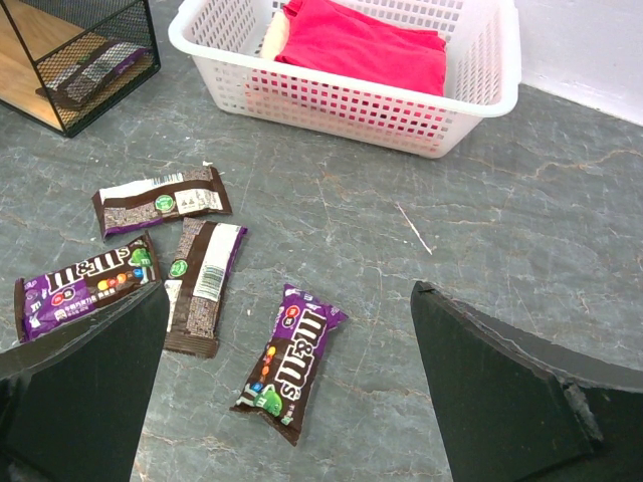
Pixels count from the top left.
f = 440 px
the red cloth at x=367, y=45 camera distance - 522mm
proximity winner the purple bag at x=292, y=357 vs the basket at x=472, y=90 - The purple bag
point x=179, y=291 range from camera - 360mm
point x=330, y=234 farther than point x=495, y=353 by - 343mm
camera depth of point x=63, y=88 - 443mm
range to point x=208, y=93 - 530mm
